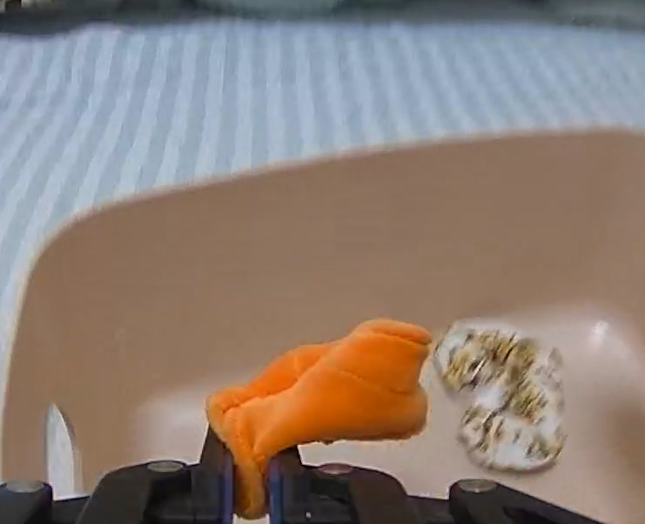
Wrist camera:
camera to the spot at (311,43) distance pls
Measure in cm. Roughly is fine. Roughly 57cm
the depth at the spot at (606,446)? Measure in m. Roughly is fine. Roughly 0.28m
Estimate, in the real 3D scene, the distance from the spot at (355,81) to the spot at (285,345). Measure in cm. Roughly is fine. Roughly 30cm
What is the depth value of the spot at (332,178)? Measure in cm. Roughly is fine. Roughly 25cm
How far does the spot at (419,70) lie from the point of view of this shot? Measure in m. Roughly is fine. Roughly 0.54m
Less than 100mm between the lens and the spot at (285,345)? Nope
